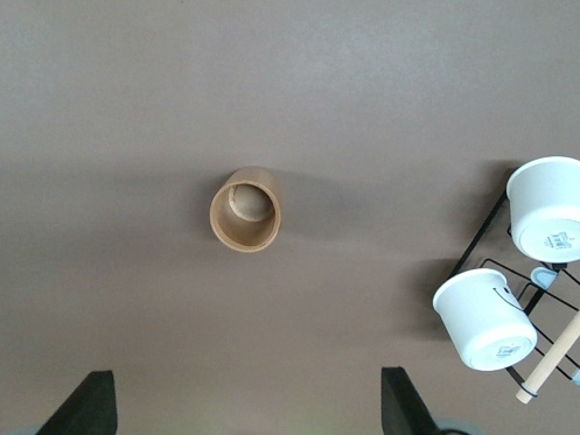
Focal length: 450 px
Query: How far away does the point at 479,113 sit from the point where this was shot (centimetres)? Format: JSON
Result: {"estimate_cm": 59.0}
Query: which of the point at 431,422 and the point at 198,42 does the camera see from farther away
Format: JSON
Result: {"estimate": "point at 198,42"}
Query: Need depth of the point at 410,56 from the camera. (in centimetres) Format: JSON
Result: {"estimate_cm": 57.1}
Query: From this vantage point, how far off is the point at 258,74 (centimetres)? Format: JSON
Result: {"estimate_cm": 57.5}
